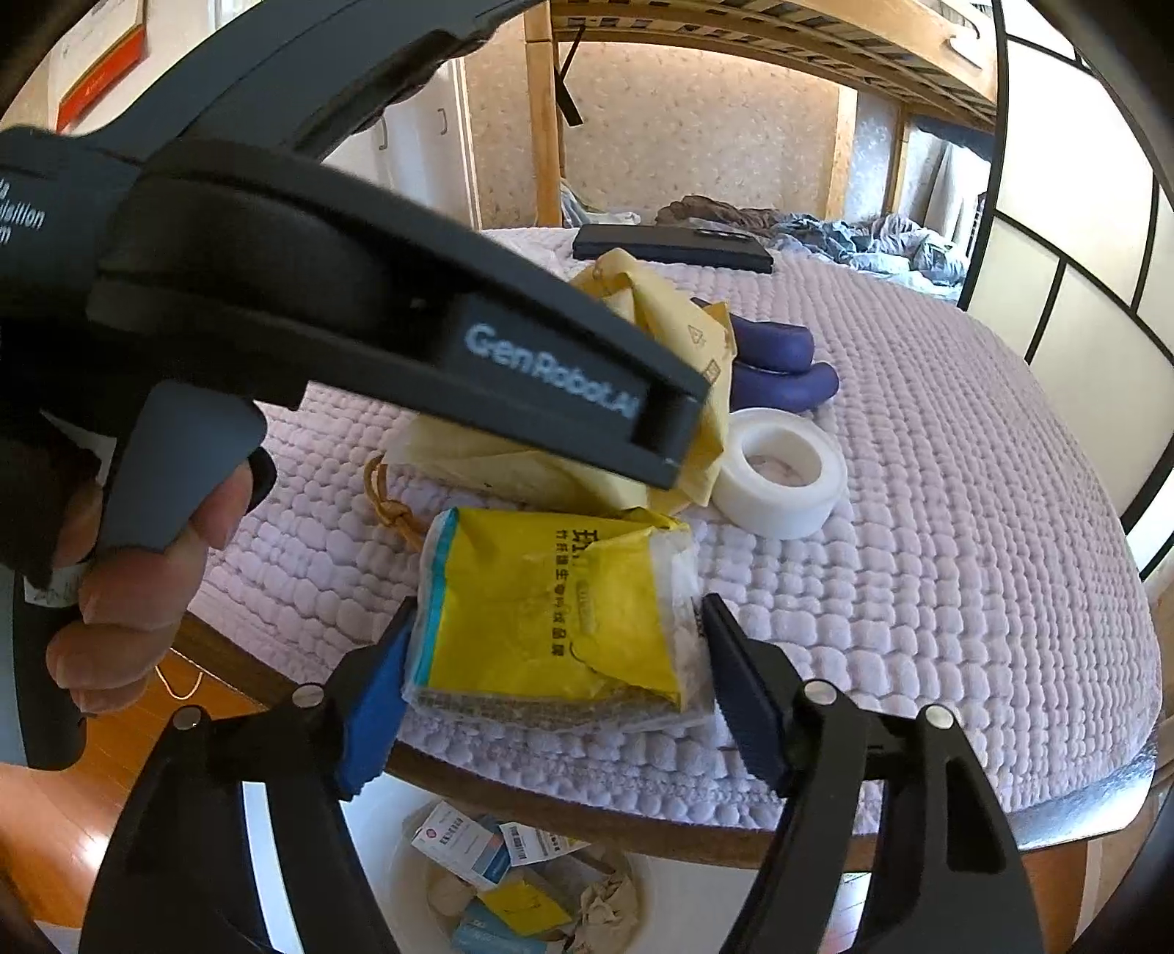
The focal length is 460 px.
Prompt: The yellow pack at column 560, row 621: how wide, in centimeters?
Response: 6.6 centimeters

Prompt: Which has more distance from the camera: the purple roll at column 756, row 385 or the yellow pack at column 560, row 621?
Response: the purple roll

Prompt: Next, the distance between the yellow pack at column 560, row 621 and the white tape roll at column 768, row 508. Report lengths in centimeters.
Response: 8.6 centimeters

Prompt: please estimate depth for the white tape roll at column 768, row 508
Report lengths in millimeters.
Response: 144 millimeters

